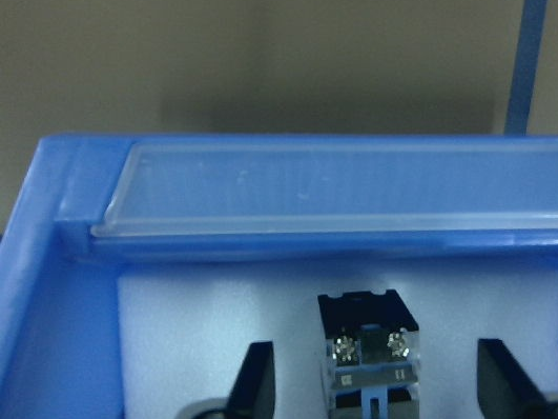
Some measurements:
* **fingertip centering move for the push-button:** Left by 0.2cm / up by 0.5cm
